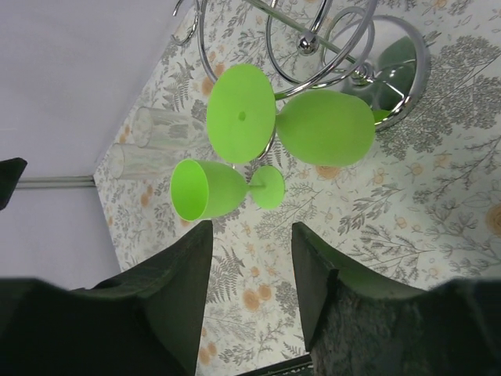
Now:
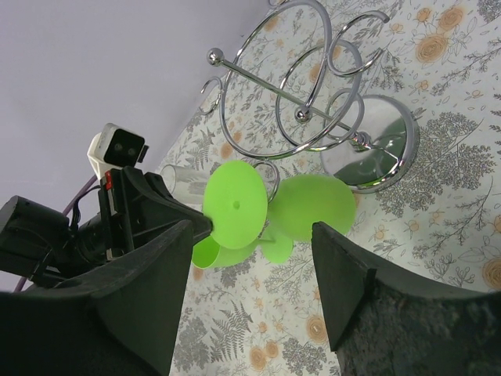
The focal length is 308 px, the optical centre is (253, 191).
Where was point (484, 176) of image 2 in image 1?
[499, 114]
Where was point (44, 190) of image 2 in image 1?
[7, 137]
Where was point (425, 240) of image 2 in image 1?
[428, 184]
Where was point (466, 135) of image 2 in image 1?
[486, 64]
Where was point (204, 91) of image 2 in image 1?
[177, 13]
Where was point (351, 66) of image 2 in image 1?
out of view
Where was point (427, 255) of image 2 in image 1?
[429, 200]
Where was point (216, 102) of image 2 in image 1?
[193, 28]
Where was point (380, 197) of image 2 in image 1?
[380, 137]
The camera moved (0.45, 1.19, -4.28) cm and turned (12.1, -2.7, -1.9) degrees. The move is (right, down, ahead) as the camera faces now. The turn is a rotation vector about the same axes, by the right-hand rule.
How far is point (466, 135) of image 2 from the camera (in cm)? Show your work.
Match in image 1: (486, 64)
Lens distortion: small
With the camera's turn undone = (486, 64) rotated by (-12.1, 2.7, 1.9) degrees = (498, 139)
Shift in x = 498 - 466 = 32 px
Pixels from centre = 498 - 253 = 245 px
Depth = (focal length * move right - pixels from centre * move ahead) / shift = (308 * 0.45 - 245 * (-4.28)) / 32 = (138.6 - (-1048.6)) / 32 = 1187.2 / 32 = 37.1 cm
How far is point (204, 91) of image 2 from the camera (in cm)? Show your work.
Match in image 1: (177, 13)
Lens distortion: small
With the camera's turn undone = (177, 13) rotated by (-12.1, 2.7, 1.9) degrees = (203, 91)
Shift in x = 203 - 204 = -1 px, too small to triangulate
Depth by eye: about 79.0 cm
